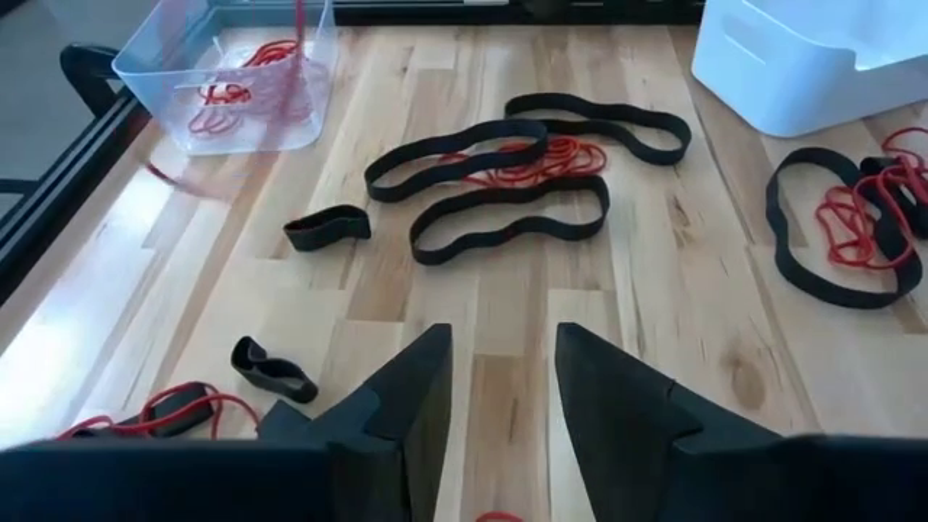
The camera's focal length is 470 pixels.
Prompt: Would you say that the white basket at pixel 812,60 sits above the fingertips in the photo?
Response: yes

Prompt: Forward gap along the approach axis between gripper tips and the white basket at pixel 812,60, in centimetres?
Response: 25.2

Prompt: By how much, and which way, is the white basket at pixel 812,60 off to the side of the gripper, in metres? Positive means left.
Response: -0.226

